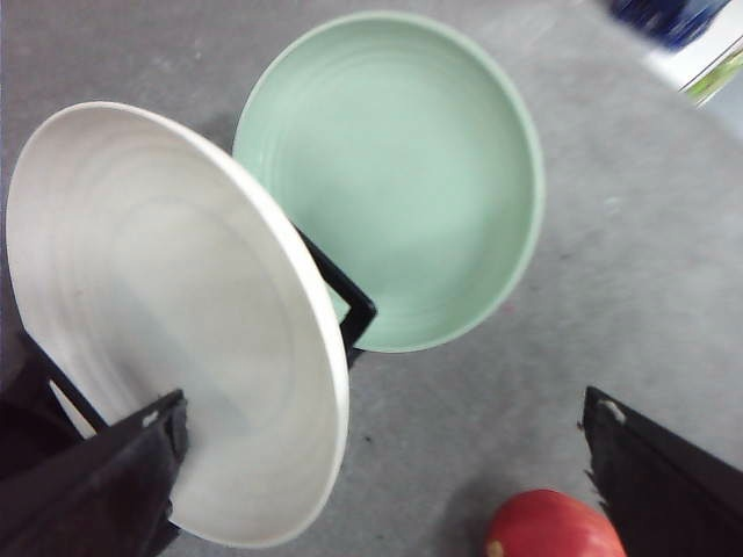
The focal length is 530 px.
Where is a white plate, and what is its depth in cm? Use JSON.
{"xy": [164, 277], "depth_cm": 25.9}
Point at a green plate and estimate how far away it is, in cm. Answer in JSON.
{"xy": [390, 138], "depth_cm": 34.2}
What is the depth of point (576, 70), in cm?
64.0
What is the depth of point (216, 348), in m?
0.257
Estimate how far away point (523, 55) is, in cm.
62.3
